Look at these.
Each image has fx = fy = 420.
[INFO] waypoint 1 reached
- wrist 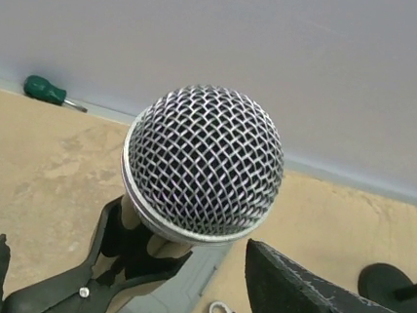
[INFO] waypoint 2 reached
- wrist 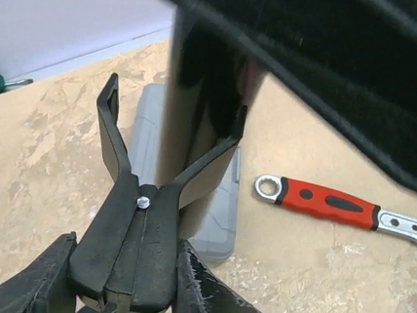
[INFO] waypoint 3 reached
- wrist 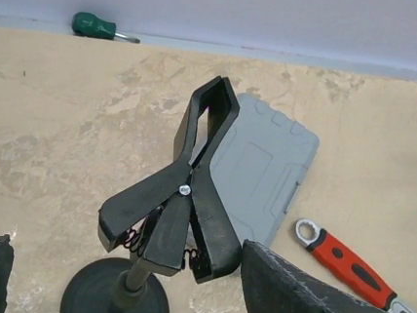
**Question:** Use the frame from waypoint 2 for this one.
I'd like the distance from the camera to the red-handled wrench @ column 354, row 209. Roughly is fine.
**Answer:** About 18 in from the camera.

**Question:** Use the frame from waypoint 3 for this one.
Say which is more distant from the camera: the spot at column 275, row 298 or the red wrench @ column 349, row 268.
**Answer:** It would be the red wrench @ column 349, row 268.

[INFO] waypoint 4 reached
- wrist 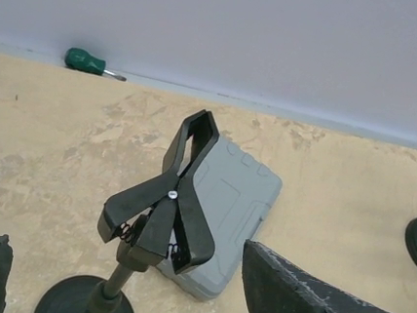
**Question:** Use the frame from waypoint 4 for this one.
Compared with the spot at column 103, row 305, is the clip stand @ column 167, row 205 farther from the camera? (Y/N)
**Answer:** N

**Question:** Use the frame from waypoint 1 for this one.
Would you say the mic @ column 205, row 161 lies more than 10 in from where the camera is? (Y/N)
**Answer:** N

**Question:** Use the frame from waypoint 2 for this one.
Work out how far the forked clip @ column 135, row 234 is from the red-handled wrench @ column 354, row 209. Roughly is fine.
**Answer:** Approximately 15 in.

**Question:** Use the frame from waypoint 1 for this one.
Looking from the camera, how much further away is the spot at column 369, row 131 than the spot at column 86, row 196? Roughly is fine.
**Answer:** About 7 in.

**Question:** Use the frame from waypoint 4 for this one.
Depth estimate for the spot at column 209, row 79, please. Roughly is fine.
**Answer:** Estimated at 27 in.

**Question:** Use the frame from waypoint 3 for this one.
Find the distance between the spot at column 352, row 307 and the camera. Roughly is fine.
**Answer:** It's roughly 4 in from the lens.

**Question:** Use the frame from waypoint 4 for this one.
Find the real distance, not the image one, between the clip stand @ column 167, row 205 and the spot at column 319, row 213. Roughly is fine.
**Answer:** Just about 19 in.

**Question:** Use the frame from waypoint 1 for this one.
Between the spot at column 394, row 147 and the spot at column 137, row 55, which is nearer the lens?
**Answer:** Going with the spot at column 137, row 55.

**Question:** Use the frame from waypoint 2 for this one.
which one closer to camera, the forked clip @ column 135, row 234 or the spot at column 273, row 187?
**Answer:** The forked clip @ column 135, row 234 is in front.

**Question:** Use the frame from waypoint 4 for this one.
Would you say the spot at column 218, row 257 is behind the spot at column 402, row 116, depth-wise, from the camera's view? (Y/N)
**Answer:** N

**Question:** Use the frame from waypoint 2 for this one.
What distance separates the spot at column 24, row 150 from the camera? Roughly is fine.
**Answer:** Somewhere near 19 in.

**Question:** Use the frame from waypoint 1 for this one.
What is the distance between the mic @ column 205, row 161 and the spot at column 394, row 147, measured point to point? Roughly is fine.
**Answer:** Roughly 27 in in a straight line.

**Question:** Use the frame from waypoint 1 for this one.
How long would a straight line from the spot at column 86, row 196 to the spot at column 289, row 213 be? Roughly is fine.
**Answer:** 13 in

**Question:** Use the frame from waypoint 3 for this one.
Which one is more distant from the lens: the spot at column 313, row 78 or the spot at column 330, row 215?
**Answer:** Farther: the spot at column 313, row 78

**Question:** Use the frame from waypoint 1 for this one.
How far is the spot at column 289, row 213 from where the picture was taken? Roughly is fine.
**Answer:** 26 in from the camera.

